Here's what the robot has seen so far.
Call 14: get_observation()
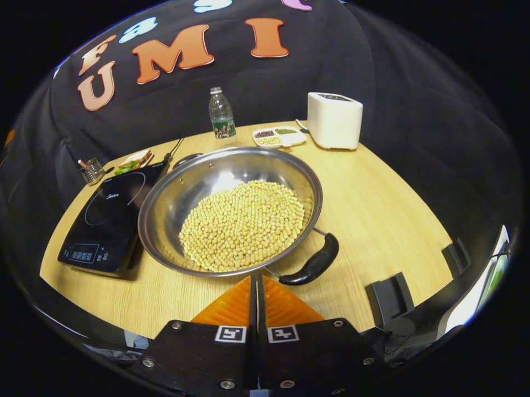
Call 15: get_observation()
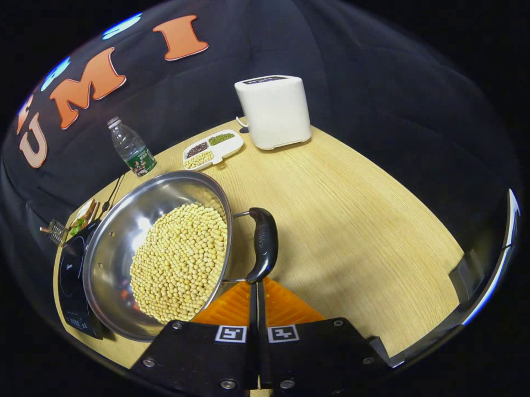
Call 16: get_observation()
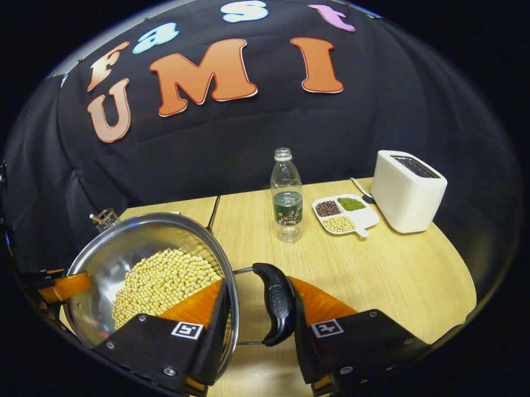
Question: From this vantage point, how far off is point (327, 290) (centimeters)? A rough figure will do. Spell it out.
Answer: twenty-six centimetres

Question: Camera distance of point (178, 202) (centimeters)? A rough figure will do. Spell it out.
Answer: sixty-five centimetres

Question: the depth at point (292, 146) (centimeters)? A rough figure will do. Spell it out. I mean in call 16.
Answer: sixty-two centimetres

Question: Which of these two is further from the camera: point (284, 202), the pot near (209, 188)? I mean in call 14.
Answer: the pot near (209, 188)

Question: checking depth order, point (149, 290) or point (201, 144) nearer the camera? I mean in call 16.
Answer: point (149, 290)

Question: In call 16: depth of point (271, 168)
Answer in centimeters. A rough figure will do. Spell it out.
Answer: sixty-seven centimetres

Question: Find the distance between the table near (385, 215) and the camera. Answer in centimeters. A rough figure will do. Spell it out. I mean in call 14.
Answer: twenty-six centimetres

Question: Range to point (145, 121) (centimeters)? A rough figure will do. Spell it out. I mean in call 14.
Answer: sixty-two centimetres

